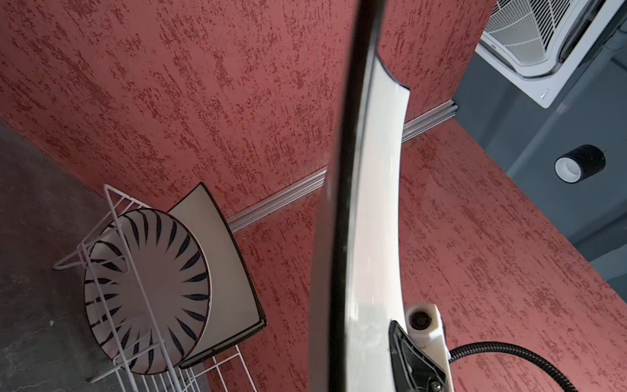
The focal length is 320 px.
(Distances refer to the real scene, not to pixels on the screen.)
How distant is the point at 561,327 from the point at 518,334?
89 mm

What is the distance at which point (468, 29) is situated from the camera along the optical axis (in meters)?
0.82

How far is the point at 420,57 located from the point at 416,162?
29.1cm

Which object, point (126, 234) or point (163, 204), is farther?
point (163, 204)

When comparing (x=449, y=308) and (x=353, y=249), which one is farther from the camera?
(x=449, y=308)

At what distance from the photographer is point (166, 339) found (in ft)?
1.25

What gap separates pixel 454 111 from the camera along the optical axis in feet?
3.46

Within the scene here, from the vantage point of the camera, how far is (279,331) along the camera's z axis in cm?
80.6

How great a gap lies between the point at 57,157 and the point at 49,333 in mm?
332

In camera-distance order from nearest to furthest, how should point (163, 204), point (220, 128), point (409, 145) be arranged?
1. point (220, 128)
2. point (163, 204)
3. point (409, 145)

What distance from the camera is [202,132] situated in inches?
25.35

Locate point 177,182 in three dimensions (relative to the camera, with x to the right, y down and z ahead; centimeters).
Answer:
(-32.0, -2.7, 71.5)

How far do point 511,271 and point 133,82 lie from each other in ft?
3.00

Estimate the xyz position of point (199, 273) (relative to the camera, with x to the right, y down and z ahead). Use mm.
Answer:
(-144, 91, 378)

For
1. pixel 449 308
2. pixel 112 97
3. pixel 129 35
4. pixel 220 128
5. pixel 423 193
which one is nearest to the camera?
pixel 129 35

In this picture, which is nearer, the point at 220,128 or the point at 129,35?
the point at 129,35

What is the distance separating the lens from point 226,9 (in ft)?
1.63

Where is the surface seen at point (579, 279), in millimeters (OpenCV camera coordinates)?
(618, 189, 824)

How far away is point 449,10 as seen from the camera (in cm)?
74.1

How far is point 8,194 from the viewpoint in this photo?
36.0cm

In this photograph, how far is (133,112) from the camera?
1.762 feet

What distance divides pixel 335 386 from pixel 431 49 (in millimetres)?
857

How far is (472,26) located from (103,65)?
779 millimetres
